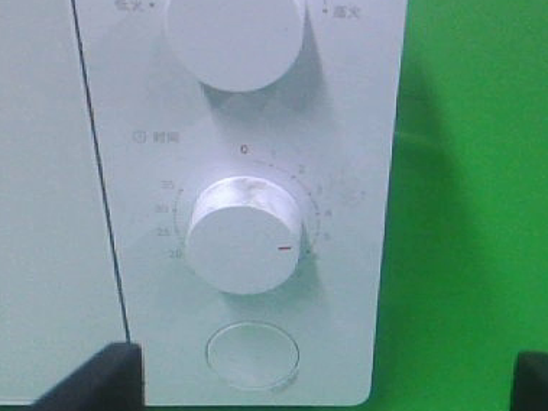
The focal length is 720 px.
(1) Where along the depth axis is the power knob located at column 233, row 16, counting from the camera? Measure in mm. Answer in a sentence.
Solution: The distance between the lens and the power knob located at column 233, row 16 is 190 mm.
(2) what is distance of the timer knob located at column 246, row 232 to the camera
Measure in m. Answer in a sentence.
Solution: From the lens, the timer knob located at column 246, row 232 is about 0.227 m away.
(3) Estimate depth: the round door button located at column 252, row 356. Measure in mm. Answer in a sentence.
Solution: From where the picture was taken, the round door button located at column 252, row 356 is about 276 mm away.
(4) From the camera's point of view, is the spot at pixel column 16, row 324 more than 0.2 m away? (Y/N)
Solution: Y
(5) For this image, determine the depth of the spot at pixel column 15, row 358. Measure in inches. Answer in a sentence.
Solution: The depth of the spot at pixel column 15, row 358 is 11.2 in.
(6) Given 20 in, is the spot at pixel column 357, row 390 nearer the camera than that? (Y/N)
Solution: Y
